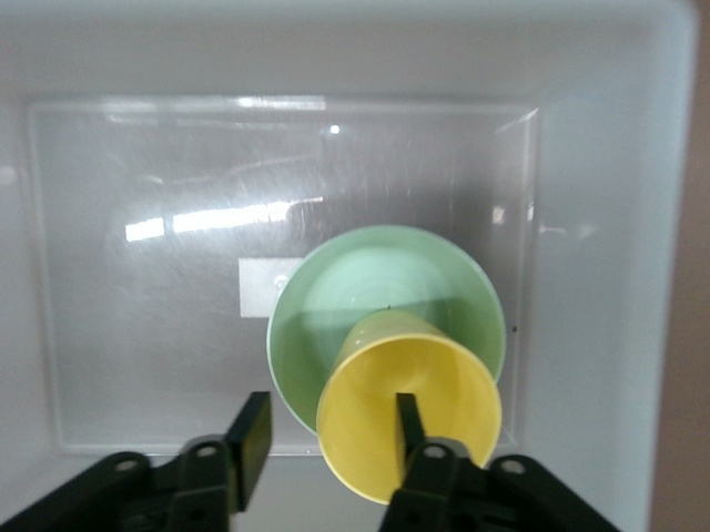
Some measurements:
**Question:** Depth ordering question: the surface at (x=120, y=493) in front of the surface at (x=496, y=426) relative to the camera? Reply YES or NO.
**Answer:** YES

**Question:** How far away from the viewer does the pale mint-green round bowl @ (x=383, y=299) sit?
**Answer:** 0.261m

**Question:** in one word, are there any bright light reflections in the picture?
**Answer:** yes

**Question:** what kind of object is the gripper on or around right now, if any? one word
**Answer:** cup

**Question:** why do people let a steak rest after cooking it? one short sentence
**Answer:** resting helps the meat keep more of its juices when you cut it.

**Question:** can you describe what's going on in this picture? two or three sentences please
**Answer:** a black two-fingered gripper is reaching into a whitish plastic bin, with one finger inside a yellow cup. the cup overlaps a pale green bowl on the bottom of the bin. light is reflecting off the bin's shiny floor, and a strip of brown surface shows at the right edge.

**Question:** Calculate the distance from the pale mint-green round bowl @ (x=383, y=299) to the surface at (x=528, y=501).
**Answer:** 0.171m

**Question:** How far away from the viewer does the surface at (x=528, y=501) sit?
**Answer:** 0.095m

